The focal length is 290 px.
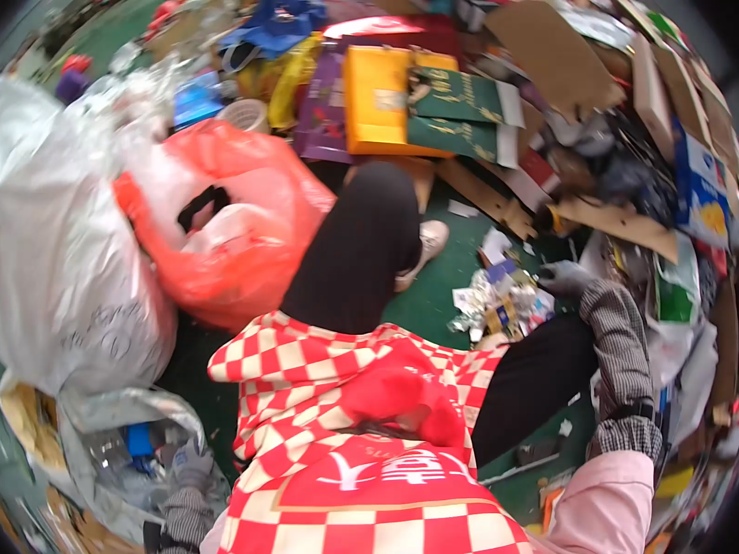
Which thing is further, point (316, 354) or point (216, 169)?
point (216, 169)

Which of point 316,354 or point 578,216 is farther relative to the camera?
point 578,216

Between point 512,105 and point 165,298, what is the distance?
46.49 inches

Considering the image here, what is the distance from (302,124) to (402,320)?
648 millimetres

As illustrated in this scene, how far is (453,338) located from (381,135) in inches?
23.00

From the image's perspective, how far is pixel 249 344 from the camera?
1.199 ft

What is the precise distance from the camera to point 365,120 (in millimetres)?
679

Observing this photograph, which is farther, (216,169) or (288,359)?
(216,169)

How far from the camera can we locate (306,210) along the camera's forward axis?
1.619 feet

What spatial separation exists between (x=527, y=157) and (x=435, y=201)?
37.8 cm

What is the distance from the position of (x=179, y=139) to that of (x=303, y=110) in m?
0.39

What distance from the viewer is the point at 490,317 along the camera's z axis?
741mm

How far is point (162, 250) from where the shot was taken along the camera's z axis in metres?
0.47

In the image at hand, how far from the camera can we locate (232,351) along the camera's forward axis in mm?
365

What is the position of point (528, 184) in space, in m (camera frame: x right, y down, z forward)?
(0.526, -0.306, 0.798)

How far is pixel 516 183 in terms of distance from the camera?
0.81 meters

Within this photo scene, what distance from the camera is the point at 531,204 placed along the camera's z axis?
2.682ft

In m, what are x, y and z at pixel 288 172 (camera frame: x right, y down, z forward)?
(-0.155, -0.202, 0.507)

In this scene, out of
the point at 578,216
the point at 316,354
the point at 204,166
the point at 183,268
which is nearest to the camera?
the point at 316,354

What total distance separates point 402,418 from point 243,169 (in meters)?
0.58

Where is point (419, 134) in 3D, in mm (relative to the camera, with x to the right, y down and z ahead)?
(140, -390, 699)

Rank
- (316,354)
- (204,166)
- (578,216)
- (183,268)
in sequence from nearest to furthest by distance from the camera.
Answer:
(316,354) < (183,268) < (204,166) < (578,216)

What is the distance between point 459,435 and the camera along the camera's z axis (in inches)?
11.77
